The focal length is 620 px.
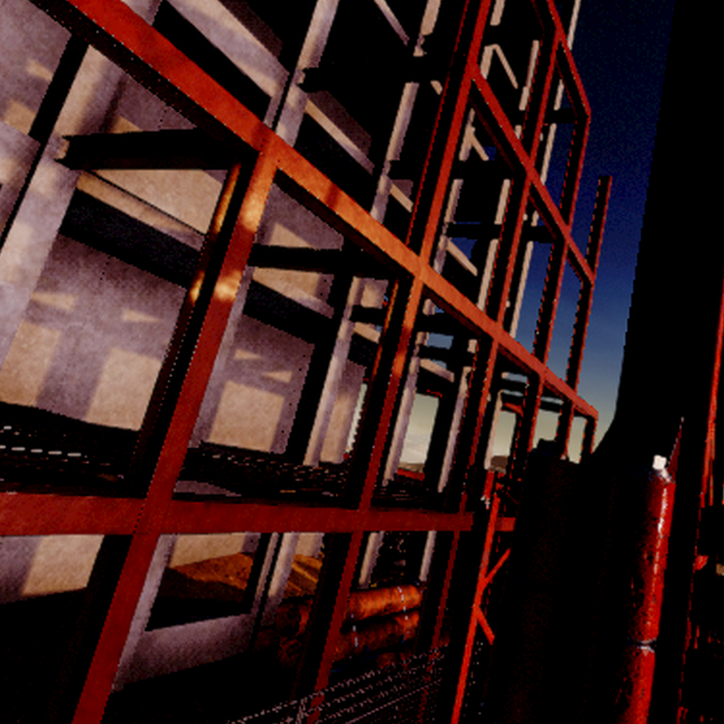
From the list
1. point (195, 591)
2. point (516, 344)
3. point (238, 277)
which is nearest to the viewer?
point (238, 277)

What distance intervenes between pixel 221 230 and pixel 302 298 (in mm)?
7490

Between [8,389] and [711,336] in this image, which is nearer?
[711,336]

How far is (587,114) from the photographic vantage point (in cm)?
1743

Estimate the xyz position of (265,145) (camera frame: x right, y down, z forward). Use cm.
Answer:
(-106, -241, 663)

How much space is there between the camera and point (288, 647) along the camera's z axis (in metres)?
14.1

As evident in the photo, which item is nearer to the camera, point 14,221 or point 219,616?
point 14,221

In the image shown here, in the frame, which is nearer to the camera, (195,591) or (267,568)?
(267,568)

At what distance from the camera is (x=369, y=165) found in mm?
15646

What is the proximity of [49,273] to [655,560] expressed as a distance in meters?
14.3

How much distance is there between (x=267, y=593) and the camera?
14600 millimetres

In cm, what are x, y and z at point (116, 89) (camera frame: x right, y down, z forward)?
(-382, -428, 936)

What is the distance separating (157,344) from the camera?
1594cm

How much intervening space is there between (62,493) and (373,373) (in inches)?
202

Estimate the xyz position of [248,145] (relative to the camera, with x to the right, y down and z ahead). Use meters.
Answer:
(-1.29, -2.48, 6.83)

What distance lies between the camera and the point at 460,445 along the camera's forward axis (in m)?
13.3

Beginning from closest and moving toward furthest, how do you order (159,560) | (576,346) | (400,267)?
(400,267) < (159,560) < (576,346)

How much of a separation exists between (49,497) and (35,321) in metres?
9.18

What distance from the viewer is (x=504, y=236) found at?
13.8 meters

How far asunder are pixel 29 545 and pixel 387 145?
40.5 feet

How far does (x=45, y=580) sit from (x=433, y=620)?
8.51 meters

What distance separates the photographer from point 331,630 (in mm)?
9433

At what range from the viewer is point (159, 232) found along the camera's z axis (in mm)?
10884
